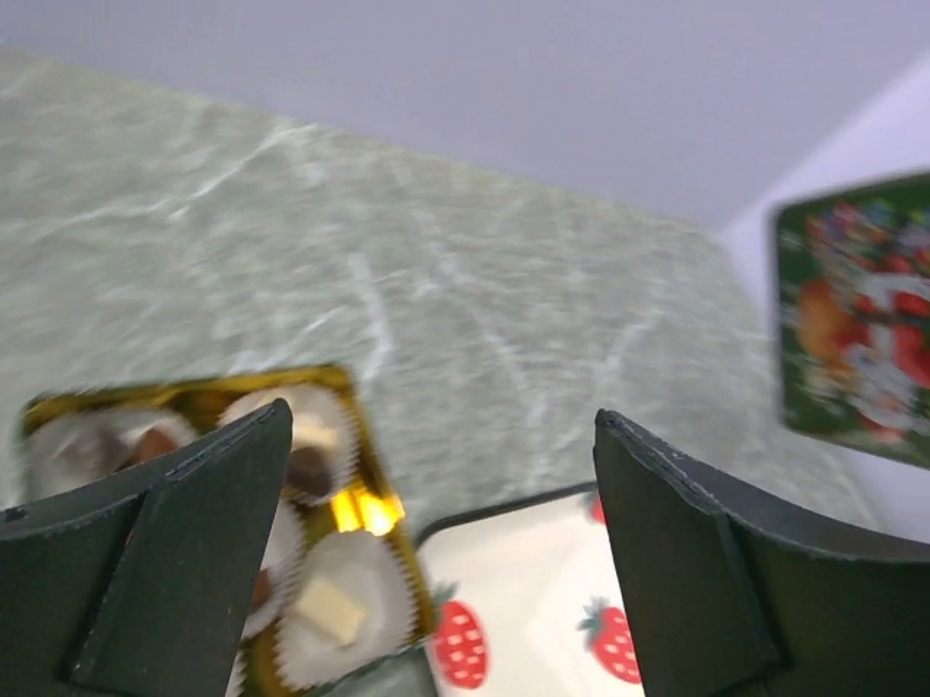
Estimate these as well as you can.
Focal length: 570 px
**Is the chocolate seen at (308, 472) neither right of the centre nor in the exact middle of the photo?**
Yes.

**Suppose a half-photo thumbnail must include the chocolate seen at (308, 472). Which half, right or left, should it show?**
Left.

